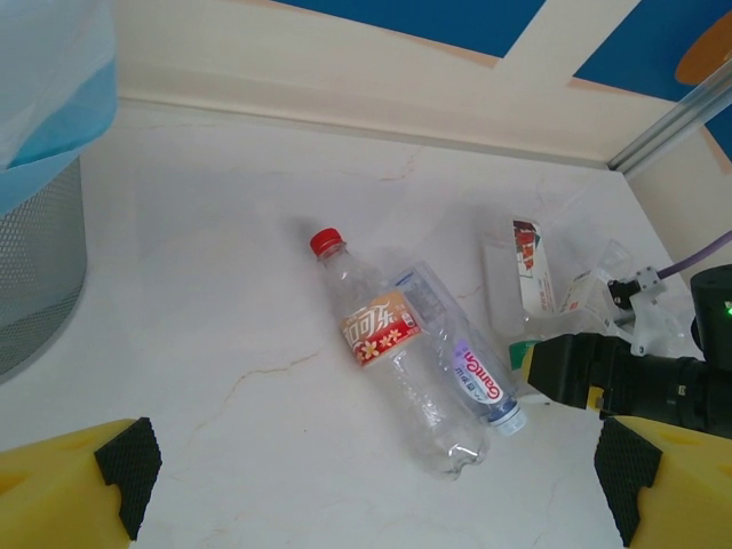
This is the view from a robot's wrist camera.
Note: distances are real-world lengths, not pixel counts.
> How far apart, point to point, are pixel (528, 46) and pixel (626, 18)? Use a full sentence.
Pixel (626, 18) lies at a distance from pixel (528, 46) of about 12.2 centimeters.
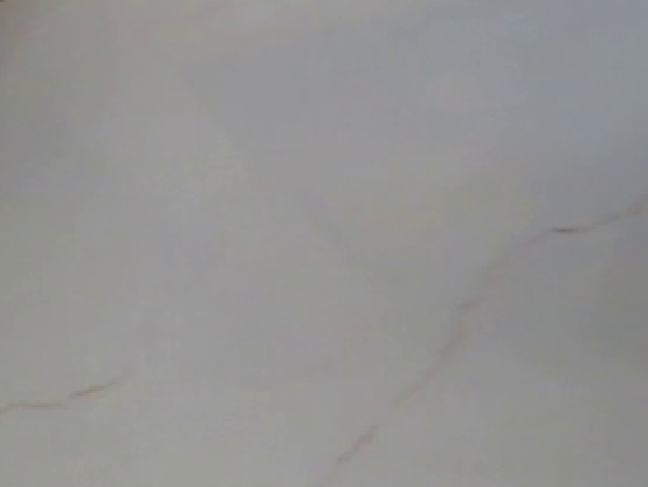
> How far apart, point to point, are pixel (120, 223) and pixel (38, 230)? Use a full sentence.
Pixel (38, 230) lies at a distance from pixel (120, 223) of about 5.6 centimeters.
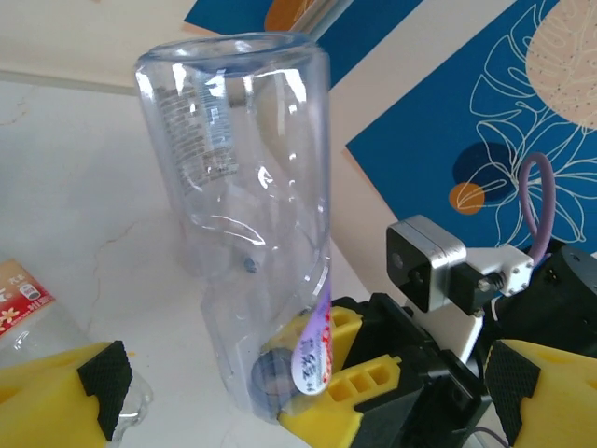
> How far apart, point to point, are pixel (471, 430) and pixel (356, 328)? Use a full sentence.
Pixel (356, 328) lies at a distance from pixel (471, 430) of about 7.8 centimeters.
